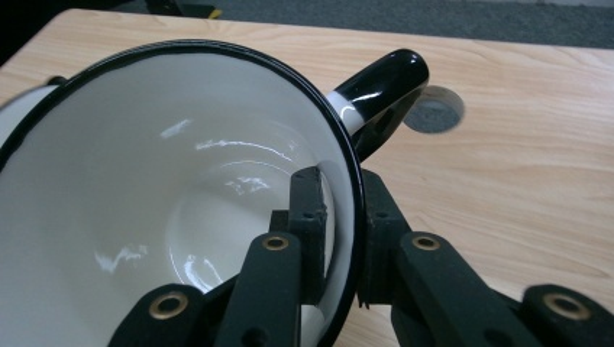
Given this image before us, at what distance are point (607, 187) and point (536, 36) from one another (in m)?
1.092

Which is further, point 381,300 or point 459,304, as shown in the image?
point 381,300

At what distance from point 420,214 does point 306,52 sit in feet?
0.644

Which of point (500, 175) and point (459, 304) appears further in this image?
point (500, 175)

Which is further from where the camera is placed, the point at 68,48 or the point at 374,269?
the point at 68,48

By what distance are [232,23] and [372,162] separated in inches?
9.82

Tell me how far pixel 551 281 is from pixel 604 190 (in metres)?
0.071

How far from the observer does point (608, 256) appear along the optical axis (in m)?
0.177

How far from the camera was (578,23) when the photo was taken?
1.004 meters

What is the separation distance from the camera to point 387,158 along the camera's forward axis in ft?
0.778

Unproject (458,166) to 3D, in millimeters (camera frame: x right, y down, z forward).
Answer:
(108, -5, 222)

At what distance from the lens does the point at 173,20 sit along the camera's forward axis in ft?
1.301

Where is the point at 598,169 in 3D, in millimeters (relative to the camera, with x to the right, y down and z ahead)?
(189, -2, 201)

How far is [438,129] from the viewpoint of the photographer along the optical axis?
24.1 centimetres

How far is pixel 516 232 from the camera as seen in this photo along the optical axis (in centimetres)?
19.3

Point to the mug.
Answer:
[173, 210]

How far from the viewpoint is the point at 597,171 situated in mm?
201

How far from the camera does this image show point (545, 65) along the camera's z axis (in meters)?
0.248
